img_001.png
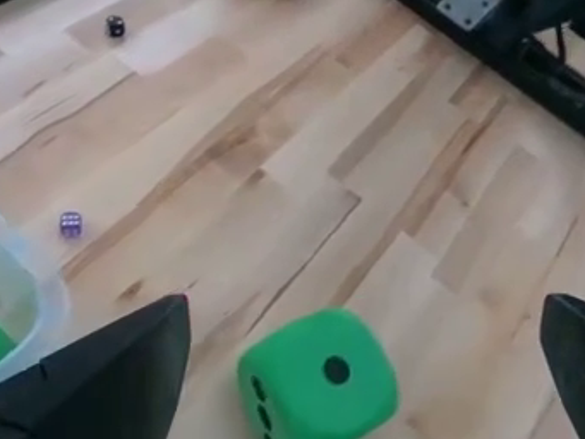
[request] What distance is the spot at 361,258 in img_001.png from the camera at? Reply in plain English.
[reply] The z-distance from the camera to the spot at 361,258 in img_001.png is 470 millimetres.
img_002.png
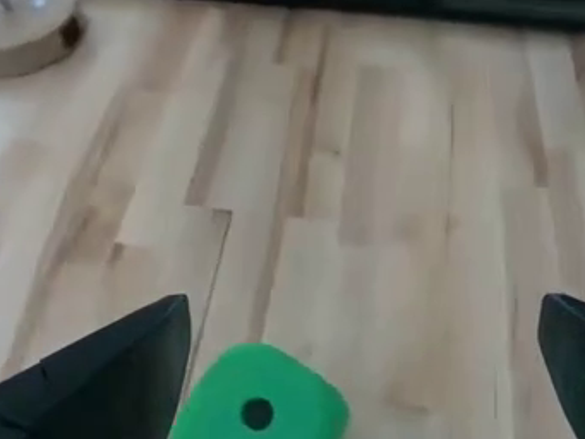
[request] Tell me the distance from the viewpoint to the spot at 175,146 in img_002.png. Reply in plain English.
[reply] The distance between the lens and the spot at 175,146 in img_002.png is 506 millimetres.
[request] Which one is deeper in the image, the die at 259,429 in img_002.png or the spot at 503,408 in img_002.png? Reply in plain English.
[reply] Of the spot at 503,408 in img_002.png and the die at 259,429 in img_002.png, the more distant from the viewpoint is the spot at 503,408 in img_002.png.
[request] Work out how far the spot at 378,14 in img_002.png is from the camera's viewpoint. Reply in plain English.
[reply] The distance from the camera to the spot at 378,14 in img_002.png is 609 millimetres.
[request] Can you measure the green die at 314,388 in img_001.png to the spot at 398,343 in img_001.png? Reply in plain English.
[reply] Measured point to point, the green die at 314,388 in img_001.png and the spot at 398,343 in img_001.png are 137 millimetres apart.
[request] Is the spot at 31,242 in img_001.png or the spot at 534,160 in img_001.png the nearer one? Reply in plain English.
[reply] When the spot at 31,242 in img_001.png and the spot at 534,160 in img_001.png are compared by distance to the camera, the closer is the spot at 31,242 in img_001.png.
